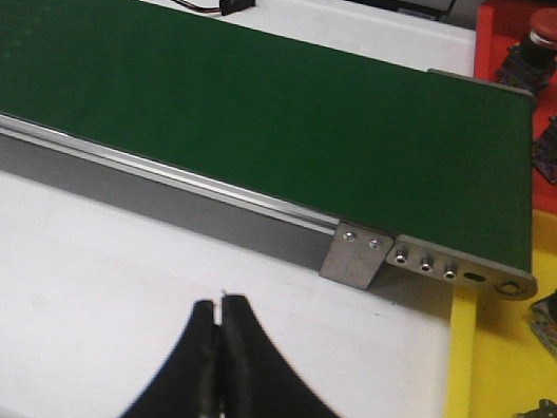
Forward distance along the gripper's pointing direction, fingertips to the red-capped button @ (x=543, y=19)? A rough figure will do.
=> Around 13 inches forward.
Is the gap between the fingertips and the yellow tray @ (x=501, y=369) smaller than 20 inches?
=> Yes.
vertical offset of the red-capped button @ (x=543, y=19) from the tool axis in the tool frame? A rough figure will do.
=> Target offset 2 inches up.
Say whether the arm needs to shift left or right to align with the red-capped button @ (x=543, y=19).
=> Right, as far as I can tell.
